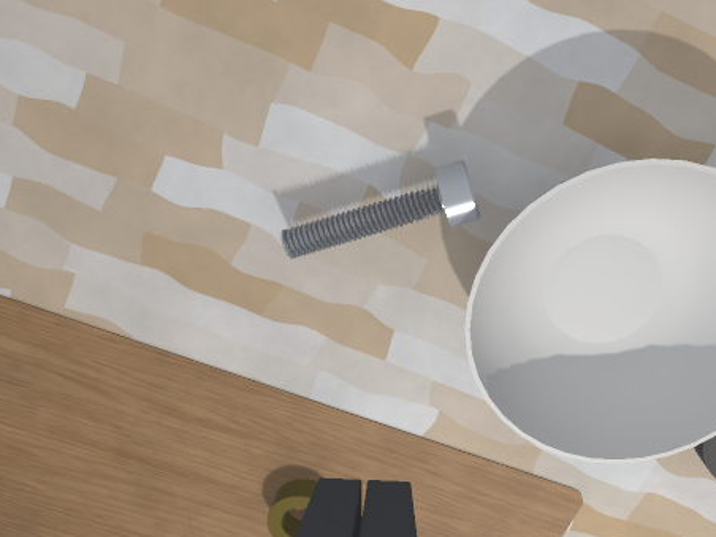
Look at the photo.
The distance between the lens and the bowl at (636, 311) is 36.5cm.
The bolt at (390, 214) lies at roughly 34.0cm from the camera.
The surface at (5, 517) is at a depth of 49.1cm.
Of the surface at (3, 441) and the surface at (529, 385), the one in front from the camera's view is the surface at (529, 385).
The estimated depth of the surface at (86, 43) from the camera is 35.3cm.
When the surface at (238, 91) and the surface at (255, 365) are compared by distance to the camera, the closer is the surface at (238, 91).
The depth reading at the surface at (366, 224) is 34.3cm.
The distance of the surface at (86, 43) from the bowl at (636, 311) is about 38.7cm.
